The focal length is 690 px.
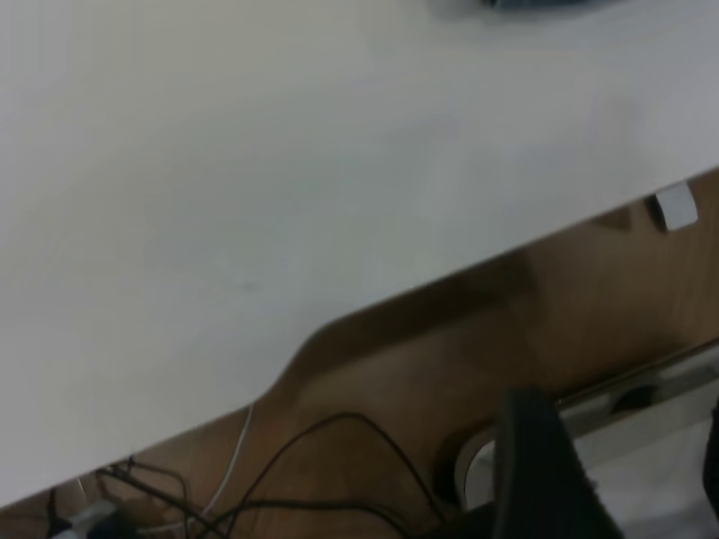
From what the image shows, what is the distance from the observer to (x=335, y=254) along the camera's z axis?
14.57 inches

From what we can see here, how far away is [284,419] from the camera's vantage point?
1.046 m

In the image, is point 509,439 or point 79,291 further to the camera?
point 79,291

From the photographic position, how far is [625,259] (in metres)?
1.106

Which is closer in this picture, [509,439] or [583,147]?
[509,439]

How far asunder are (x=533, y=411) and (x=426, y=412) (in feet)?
3.157

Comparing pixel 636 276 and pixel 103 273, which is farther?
pixel 636 276

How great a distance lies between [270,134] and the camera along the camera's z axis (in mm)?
388

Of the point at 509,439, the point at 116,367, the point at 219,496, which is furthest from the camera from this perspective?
the point at 219,496

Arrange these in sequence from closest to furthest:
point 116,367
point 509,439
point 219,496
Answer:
point 509,439
point 116,367
point 219,496

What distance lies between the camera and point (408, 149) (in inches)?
15.18

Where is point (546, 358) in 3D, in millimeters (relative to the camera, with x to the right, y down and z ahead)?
(279, 128, 1079)

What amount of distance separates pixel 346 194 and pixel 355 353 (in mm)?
702

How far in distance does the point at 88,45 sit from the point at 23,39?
3.8 centimetres

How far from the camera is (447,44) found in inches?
15.74

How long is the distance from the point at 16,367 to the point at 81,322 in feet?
0.130

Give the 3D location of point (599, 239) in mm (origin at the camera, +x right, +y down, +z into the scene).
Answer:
(369, -60, 1105)

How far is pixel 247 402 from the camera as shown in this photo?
356 millimetres

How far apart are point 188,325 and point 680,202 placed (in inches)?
38.06

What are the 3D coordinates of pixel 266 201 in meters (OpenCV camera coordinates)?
(-0.055, -0.042, 0.377)

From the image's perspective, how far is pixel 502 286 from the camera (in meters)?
1.086

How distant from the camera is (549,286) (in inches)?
42.98

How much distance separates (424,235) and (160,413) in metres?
0.167
